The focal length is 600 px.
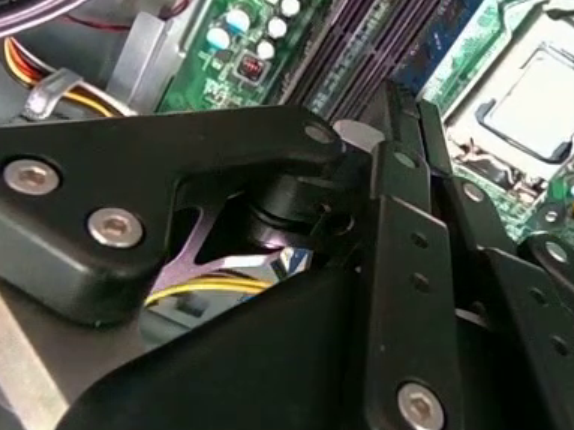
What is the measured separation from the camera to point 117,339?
79 millimetres

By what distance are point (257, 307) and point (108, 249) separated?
0.020 metres

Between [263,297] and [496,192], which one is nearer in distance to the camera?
[263,297]

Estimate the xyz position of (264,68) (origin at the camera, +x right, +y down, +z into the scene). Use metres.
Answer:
(-0.008, -0.051, 0.206)

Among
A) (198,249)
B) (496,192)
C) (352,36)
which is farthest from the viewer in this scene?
(496,192)

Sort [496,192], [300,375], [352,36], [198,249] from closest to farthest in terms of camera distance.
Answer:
[300,375], [198,249], [352,36], [496,192]

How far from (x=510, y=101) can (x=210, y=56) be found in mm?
109

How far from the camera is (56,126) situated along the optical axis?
3.50 inches

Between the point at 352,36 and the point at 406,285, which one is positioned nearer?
the point at 406,285

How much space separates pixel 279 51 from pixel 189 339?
14.5cm

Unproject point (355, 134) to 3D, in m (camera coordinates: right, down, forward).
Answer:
(0.016, -0.019, 0.140)

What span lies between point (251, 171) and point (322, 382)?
4.2 centimetres

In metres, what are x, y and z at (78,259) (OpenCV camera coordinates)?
(-0.024, 0.005, 0.073)

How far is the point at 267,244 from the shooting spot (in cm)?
11.5

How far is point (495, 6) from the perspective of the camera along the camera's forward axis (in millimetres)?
188

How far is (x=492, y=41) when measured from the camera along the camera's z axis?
0.634 feet

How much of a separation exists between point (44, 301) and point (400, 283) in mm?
46

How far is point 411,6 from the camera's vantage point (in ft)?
0.616

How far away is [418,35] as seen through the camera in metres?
0.192

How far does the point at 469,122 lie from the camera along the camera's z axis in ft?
0.688

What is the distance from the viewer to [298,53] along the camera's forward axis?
0.196 metres
